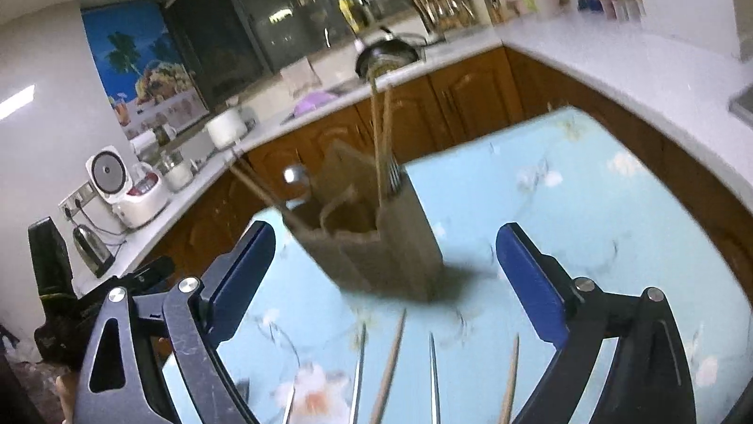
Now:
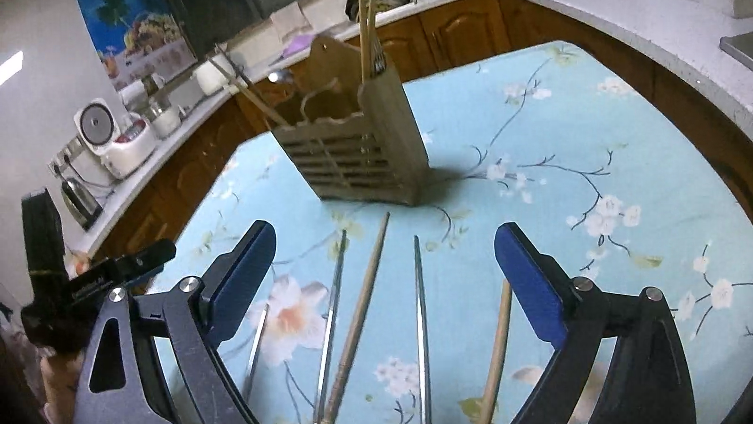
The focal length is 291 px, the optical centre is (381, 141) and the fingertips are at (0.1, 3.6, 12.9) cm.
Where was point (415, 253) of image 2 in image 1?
[430, 348]
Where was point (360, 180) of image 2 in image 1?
[378, 279]
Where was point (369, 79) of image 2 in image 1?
[387, 202]
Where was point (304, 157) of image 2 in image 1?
[323, 256]
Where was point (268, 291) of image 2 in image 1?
[293, 374]
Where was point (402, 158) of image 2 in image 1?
[417, 266]
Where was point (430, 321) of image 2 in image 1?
[443, 410]
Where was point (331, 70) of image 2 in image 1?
[348, 179]
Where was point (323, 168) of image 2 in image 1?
[341, 267]
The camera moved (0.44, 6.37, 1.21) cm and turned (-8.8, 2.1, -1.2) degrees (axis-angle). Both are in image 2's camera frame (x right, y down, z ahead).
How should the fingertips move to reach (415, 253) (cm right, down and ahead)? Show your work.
Match in image 1: (430, 348)
Lens distortion: too large to triangulate
Estimated depth ≈ 23.1 cm
Right of the camera ≈ 2.9 cm
Down from the camera ≈ 9.4 cm
From the fingertips = (right, down, depth) − fingertips = (2.9, 9.4, 23.1) − (0.1, 3.6, 12.9) = (2.8, 5.8, 10.2) cm
Is that point where the fingertips would close? no
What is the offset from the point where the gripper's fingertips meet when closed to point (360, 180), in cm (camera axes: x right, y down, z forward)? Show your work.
Match in image 1: (378, 279)
Lens distortion: too large to triangulate
Estimated depth ≈ 28.7 cm
Right of the camera = (x − centre x) × depth ÷ focal length = (360 − 381) × 28.7 ÷ 291 = -2.1 cm
Down from the camera = (y − centre y) × depth ÷ focal length = (180 − 141) × 28.7 ÷ 291 = 3.8 cm
From the fingertips = (right, down, depth) − fingertips = (-2.1, 3.8, 28.7) − (0.1, 3.6, 12.9) = (-2.2, 0.2, 15.8) cm
Is that point where the fingertips would close? no
